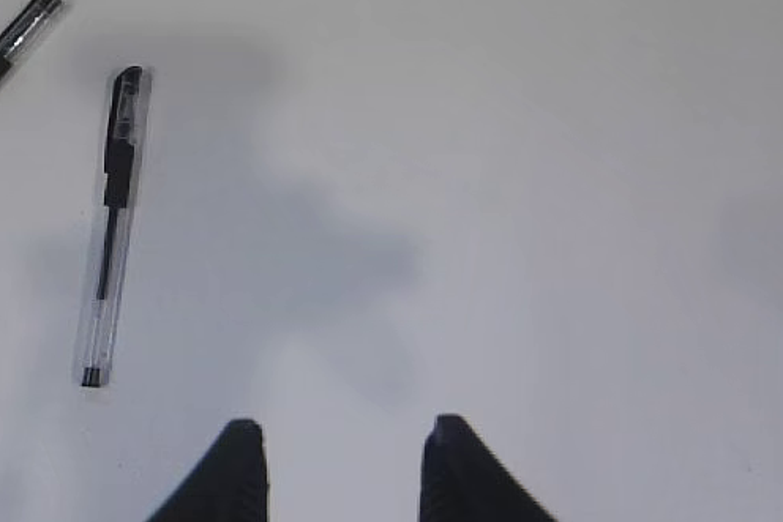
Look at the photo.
TCP to the pens at (x=111, y=219) along tool axis	239 mm
the pens at (x=111, y=219) L-R distance from jaws	left: 101 mm
